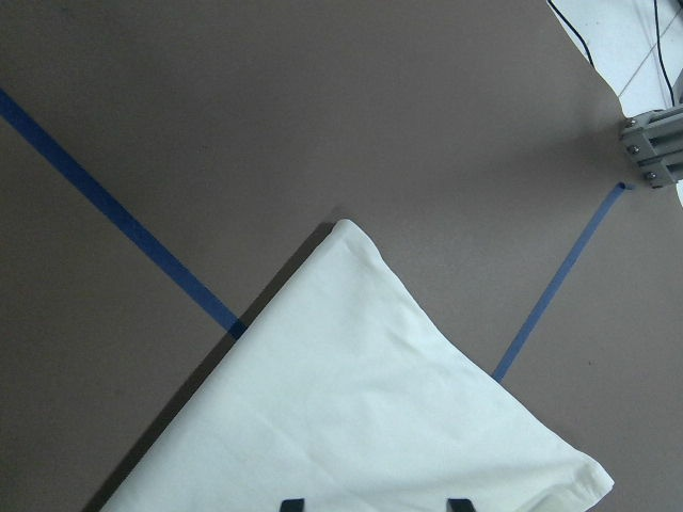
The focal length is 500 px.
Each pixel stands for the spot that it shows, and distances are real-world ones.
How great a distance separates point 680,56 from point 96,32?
793 mm

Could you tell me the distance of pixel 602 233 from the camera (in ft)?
1.467

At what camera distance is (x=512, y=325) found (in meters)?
0.391

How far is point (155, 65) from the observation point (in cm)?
29.1

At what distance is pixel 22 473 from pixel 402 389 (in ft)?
0.732

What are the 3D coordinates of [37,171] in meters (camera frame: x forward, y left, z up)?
(0.259, 0.159, 0.046)

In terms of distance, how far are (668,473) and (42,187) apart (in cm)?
55.2

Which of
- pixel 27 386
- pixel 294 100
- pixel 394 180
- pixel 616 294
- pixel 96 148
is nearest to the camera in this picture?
pixel 27 386

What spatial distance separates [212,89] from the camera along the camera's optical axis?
304mm

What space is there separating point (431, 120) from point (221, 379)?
239 millimetres

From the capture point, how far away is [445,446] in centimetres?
35.4

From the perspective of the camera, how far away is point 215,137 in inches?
11.88

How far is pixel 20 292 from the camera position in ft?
0.820

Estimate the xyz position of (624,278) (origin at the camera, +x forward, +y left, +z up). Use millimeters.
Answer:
(455, -260, -18)

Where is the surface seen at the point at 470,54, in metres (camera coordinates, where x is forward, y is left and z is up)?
(0.399, -0.103, 0.164)

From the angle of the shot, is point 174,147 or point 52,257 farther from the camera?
point 174,147

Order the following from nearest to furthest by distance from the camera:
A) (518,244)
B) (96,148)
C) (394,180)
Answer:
(96,148)
(394,180)
(518,244)

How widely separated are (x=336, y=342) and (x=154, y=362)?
0.366 ft

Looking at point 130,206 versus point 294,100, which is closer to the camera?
point 130,206

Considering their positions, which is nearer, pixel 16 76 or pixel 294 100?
pixel 16 76

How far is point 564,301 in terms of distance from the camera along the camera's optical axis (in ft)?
1.374

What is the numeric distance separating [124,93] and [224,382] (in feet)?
0.574

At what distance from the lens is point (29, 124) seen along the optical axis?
25.9 cm
